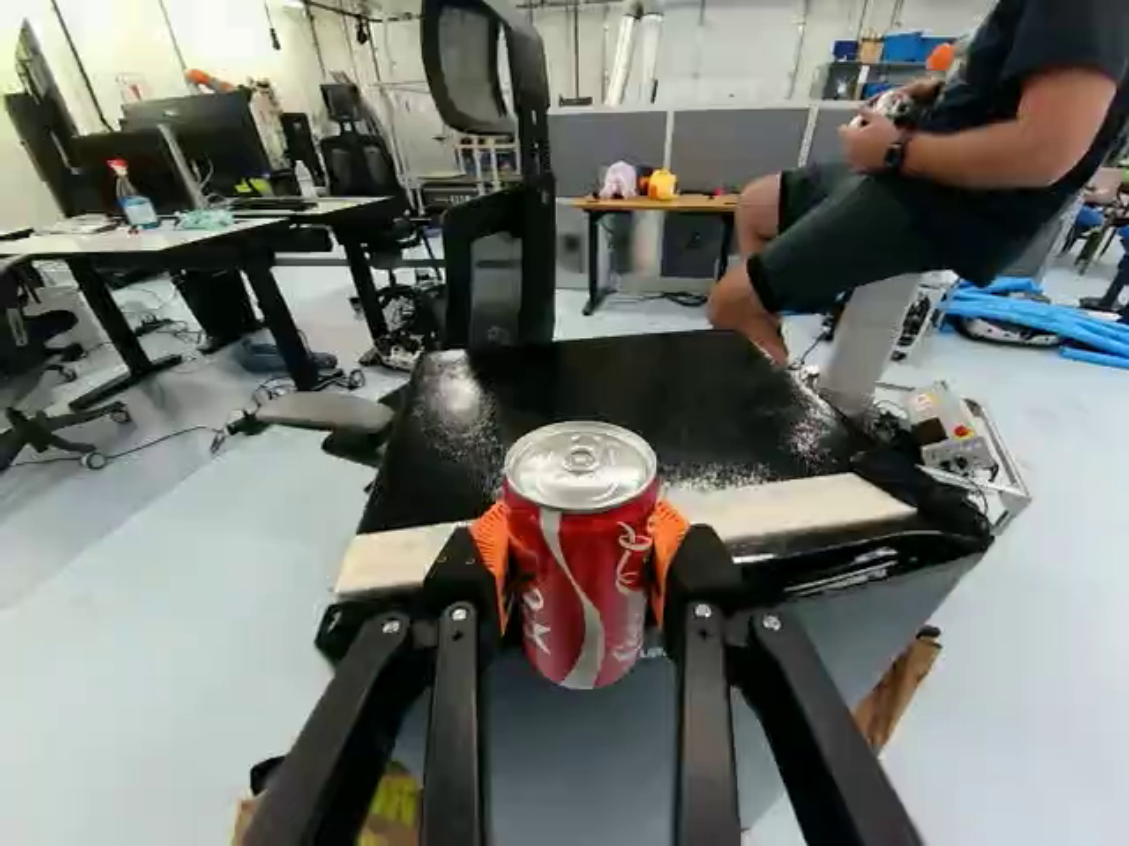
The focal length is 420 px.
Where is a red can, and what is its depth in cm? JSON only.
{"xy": [583, 480], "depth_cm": 14.6}
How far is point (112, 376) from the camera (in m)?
2.338
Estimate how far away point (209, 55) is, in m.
5.039
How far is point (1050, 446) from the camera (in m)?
1.720
